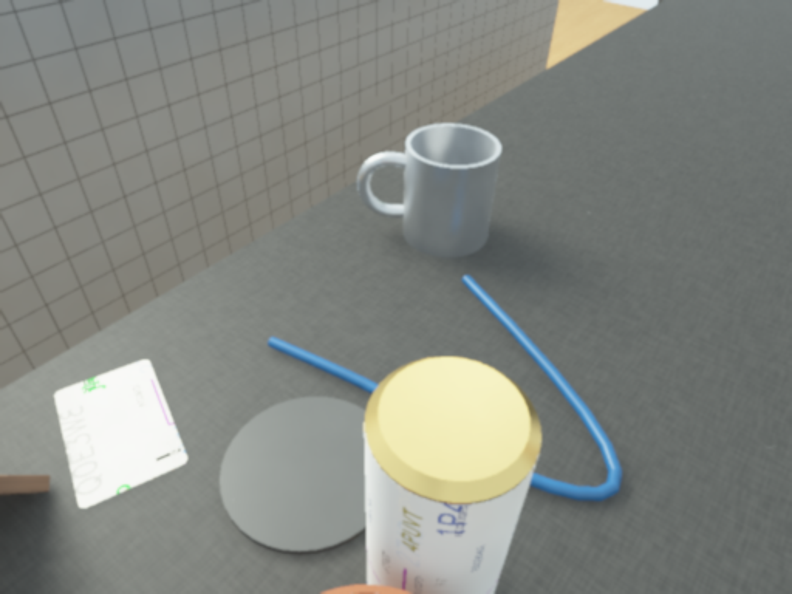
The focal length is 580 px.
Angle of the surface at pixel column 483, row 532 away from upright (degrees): 0
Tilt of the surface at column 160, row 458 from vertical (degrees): 90
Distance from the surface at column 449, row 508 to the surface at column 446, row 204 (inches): 11.5
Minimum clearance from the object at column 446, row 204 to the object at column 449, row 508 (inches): 8.9
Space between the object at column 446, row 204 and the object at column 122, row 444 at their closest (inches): 7.7
